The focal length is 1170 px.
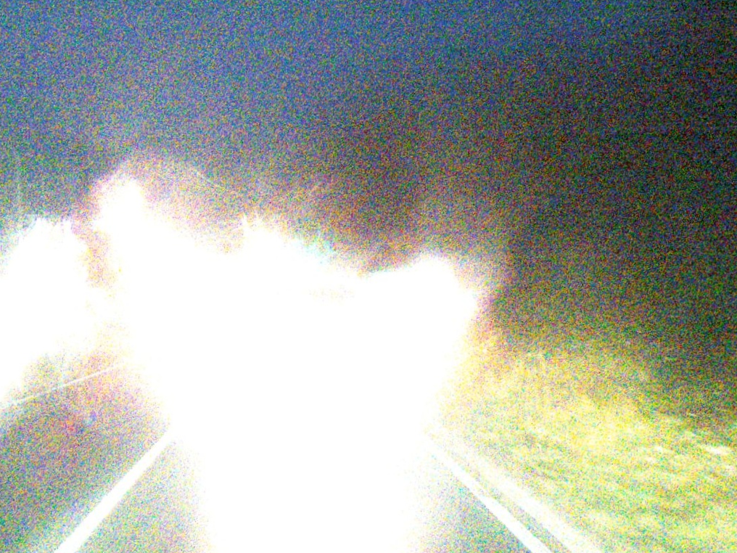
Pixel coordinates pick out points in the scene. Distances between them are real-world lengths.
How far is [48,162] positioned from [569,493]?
939 inches

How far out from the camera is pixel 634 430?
1135 centimetres

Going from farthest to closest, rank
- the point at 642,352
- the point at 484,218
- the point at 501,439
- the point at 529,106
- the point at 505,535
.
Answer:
the point at 529,106 > the point at 484,218 > the point at 642,352 > the point at 501,439 > the point at 505,535

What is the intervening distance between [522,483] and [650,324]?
26.3ft

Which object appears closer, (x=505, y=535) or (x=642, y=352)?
(x=505, y=535)

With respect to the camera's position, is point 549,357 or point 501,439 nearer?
point 501,439

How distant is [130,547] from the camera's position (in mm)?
7307

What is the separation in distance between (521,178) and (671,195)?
21.7 meters

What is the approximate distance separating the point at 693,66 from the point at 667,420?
13801 millimetres

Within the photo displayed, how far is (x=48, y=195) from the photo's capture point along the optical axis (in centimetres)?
3019

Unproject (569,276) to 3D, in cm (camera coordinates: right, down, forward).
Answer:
(354, 0, 2086)

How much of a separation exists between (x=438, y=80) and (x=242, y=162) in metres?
30.3

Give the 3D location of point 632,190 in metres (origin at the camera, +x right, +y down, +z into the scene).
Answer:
(4.74, -1.47, 21.35)

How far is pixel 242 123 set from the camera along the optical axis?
36.5 feet

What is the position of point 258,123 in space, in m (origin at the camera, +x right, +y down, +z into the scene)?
(-1.04, -1.38, 11.13)

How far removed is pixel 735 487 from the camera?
27.7 feet

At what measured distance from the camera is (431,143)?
4085 centimetres

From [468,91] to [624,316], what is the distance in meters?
23.1

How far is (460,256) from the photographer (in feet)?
135

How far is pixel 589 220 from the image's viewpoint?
23.0 meters

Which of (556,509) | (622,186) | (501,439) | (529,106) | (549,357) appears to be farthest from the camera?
(529,106)

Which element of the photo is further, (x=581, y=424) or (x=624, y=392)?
(x=624, y=392)

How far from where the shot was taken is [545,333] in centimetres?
2059
